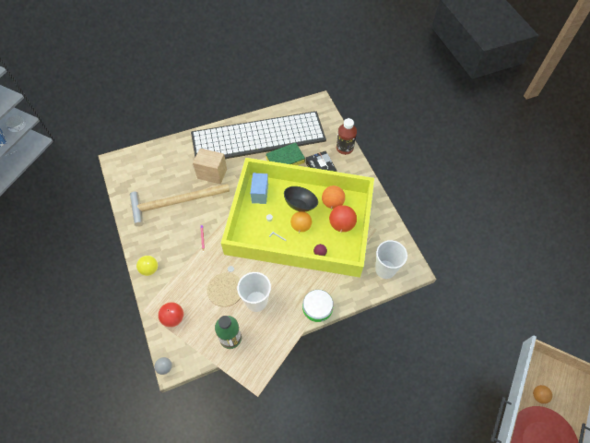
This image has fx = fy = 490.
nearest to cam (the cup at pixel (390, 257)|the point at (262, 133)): cup at pixel (390, 257)
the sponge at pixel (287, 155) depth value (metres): 1.6
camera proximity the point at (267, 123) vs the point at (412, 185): point at (267, 123)
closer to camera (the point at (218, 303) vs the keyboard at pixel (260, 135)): point at (218, 303)
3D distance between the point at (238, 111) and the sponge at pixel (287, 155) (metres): 1.3
